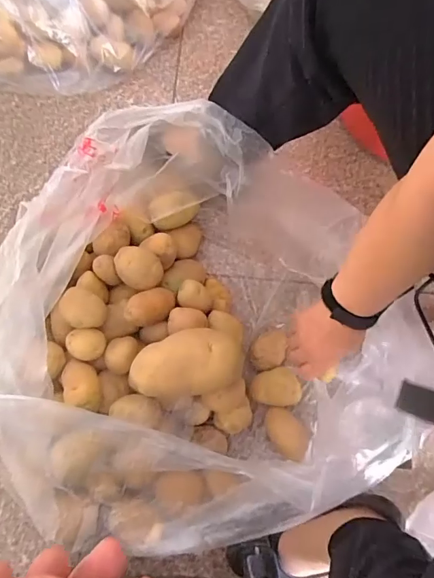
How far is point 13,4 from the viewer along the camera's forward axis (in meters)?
0.654

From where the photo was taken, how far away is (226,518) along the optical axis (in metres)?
0.490

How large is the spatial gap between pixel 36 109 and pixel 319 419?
0.726 meters

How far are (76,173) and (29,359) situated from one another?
0.766ft

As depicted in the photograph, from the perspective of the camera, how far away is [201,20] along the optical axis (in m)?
0.814

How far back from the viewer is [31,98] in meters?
0.755

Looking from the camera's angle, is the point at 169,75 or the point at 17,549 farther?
the point at 169,75

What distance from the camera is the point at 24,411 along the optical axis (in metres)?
0.482

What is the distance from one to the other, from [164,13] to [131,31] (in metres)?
0.068

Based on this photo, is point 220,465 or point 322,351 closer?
point 220,465

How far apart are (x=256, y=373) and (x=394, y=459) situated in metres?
0.218

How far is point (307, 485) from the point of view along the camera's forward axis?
45.1cm

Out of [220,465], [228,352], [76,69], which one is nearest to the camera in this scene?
[220,465]

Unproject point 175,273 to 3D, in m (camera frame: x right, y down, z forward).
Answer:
(-0.063, -0.023, 0.608)

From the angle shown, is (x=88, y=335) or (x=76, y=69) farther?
(x=76, y=69)

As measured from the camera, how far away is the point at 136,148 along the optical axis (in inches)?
19.95

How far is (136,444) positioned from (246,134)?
1.244 feet

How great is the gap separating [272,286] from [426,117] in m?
0.356

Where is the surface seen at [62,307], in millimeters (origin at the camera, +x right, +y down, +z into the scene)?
(-208, 25, 544)

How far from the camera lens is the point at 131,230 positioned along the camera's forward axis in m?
0.612

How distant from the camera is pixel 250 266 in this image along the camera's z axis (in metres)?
0.678

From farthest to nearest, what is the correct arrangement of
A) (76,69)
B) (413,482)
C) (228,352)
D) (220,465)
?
(76,69)
(413,482)
(228,352)
(220,465)

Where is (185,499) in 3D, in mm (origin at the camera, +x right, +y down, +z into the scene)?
(-41, 274, 528)
